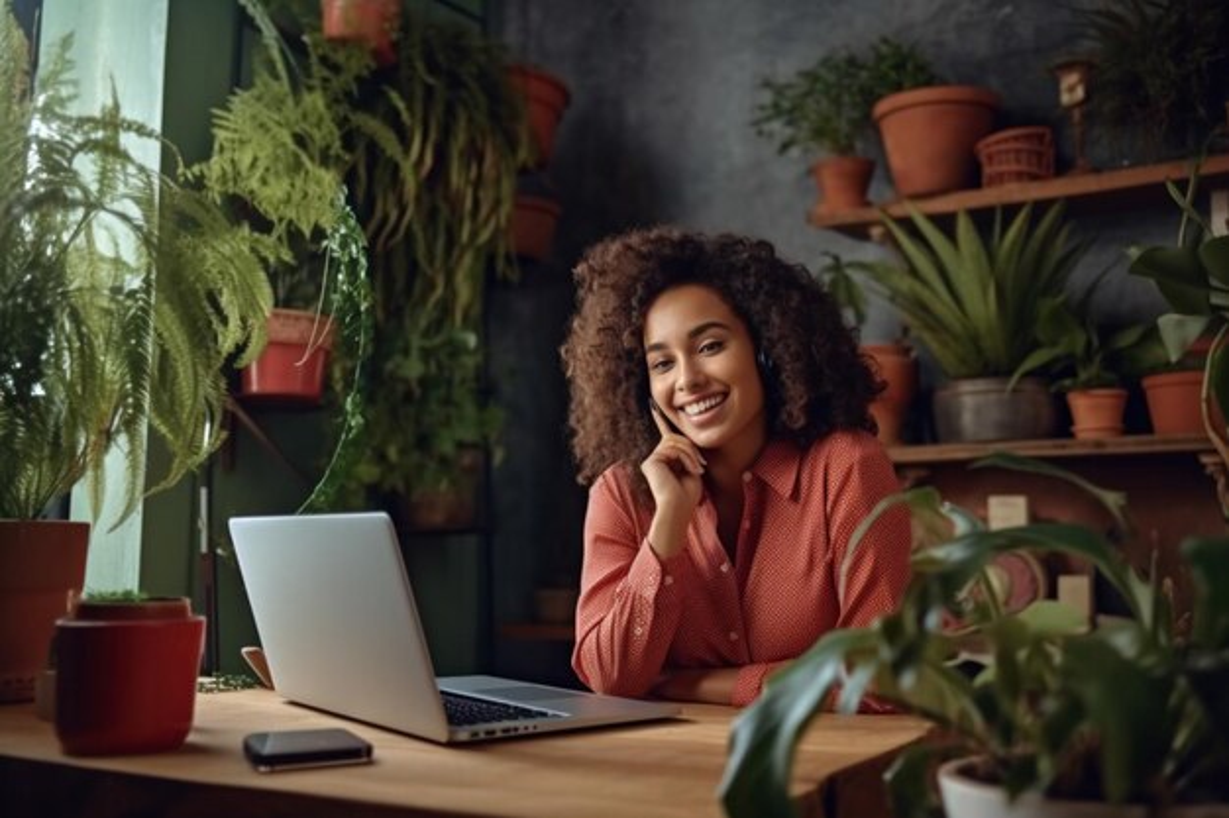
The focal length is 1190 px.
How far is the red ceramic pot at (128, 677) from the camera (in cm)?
100.9
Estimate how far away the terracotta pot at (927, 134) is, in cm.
276.2
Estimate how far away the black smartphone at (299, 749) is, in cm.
94.4
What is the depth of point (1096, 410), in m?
2.523
